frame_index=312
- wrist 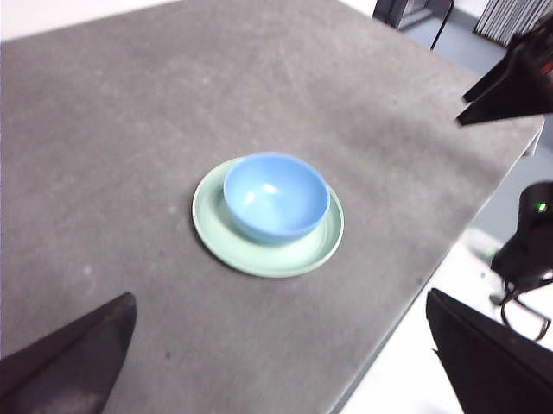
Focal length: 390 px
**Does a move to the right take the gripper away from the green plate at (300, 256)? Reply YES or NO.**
NO

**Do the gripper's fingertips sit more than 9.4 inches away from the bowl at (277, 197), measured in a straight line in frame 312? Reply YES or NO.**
YES

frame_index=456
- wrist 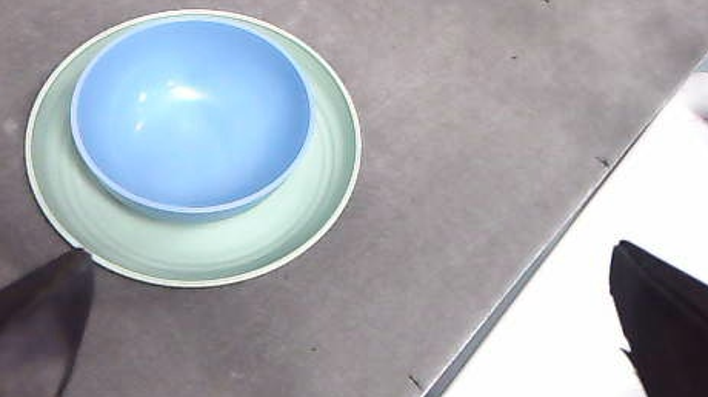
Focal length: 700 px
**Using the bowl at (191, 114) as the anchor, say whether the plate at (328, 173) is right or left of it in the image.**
Right

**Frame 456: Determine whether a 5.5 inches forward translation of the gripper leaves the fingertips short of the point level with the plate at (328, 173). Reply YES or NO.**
YES

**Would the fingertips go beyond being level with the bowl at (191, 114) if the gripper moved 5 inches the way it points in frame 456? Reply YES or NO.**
NO

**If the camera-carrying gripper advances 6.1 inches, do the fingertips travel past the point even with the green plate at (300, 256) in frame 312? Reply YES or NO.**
NO

